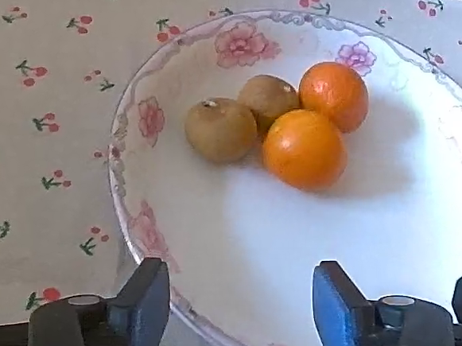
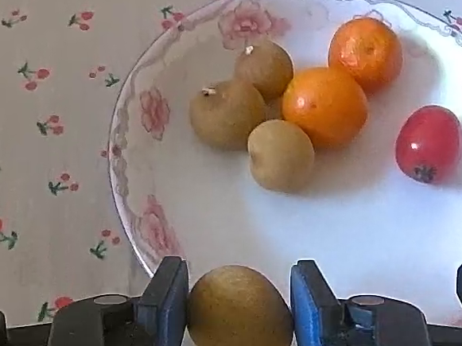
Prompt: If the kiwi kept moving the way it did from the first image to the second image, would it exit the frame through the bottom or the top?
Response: the bottom

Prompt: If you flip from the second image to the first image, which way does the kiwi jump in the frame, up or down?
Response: up

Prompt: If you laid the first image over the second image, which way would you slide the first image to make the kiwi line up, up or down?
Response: down

